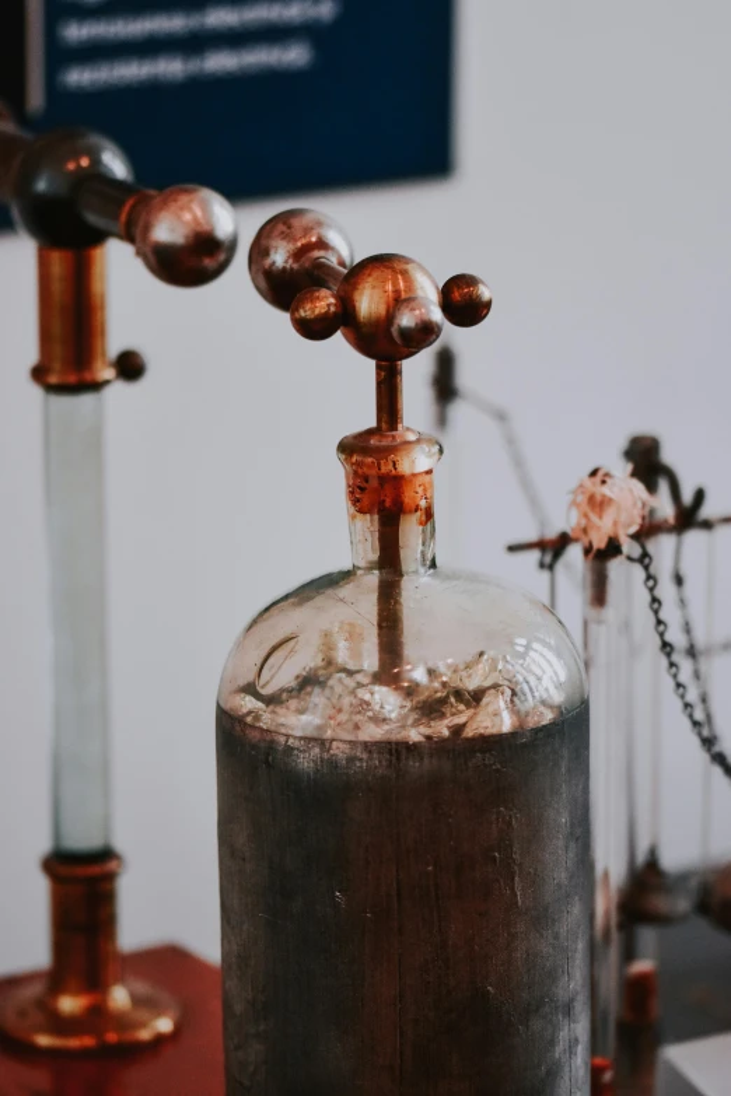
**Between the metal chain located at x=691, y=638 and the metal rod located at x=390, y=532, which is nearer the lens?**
The metal rod is the nearer one.

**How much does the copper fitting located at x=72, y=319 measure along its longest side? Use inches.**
Probably 3 inches.

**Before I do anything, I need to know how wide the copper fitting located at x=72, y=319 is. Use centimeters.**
Around 3 centimeters across.

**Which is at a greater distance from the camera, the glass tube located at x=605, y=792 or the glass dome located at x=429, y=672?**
Farther: the glass tube

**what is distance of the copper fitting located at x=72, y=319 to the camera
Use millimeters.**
About 1259 millimeters.

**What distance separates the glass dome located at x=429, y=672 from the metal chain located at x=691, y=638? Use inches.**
About 13 inches apart.

